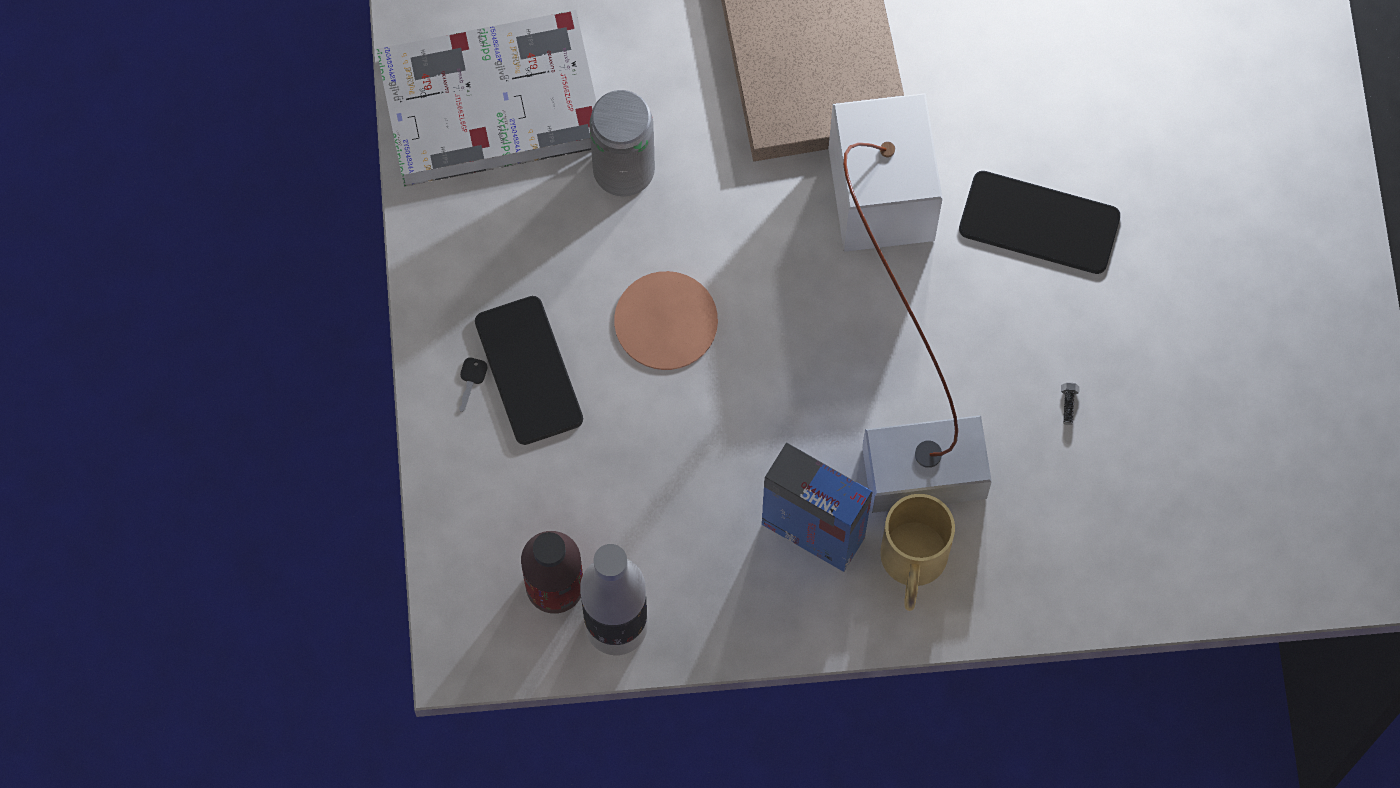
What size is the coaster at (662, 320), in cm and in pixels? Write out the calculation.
Physical span ~ 10.1 cm
Edge pixels: (614, 320), (717, 320)
Span in the image = 717 - 614 = 103 px
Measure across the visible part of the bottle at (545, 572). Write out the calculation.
Physical span ~ 5.4 cm
Edge pixels: (524, 576), (581, 567)
Span in the image = sqrt((581 - 524)**2 + (576 - 567)**2) = 58 px
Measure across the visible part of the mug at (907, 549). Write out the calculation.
Physical span ~ 6.3 cm
Edge pixels: (882, 543), (947, 560)
Span in the image = sqrt((947 - 882)**2 + (560 - 543)**2) = 67 px
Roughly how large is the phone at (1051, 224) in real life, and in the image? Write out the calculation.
Physical span ~ 15.0 cm
Edge pixels: (966, 201), (1113, 242)
Span in the image = sqrt((1113 - 966)**2 + (242 - 201)**2) = 153 px
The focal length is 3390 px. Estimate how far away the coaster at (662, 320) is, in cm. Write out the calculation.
Depth = focal length * physical span / span in the image = 3390 * 10.1 / 103 = 332.4 cm
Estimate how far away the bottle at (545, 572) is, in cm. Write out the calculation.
Depth = focal length * physical span / span in the image = 3390 * 5.4 / 58 = 315.6 cm
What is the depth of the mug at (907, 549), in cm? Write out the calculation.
Depth = focal length * physical span / span in the image = 3390 * 6.3 / 67 = 318.8 cm
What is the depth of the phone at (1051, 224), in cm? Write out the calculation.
Depth = focal length * physical span / span in the image = 3390 * 15.0 / 153 = 332.4 cm
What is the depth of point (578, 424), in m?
3.298
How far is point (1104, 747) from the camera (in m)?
4.067
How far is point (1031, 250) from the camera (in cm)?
335.4
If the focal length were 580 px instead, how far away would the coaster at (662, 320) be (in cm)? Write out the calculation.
Depth = focal length * physical span / span in the image = 580 * 10.1 / 103 = 56.9 cm
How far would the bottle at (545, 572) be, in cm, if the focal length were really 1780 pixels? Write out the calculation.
Depth = focal length * physical span / span in the image = 1780 * 5.4 / 58 = 165.7 cm
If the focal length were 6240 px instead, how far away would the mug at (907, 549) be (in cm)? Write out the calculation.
Depth = focal length * physical span / span in the image = 6240 * 6.3 / 67 = 586.7 cm
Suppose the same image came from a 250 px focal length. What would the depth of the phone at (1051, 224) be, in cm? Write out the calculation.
Depth = focal length * physical span / span in the image = 250 * 15.0 / 153 = 24.5 cm
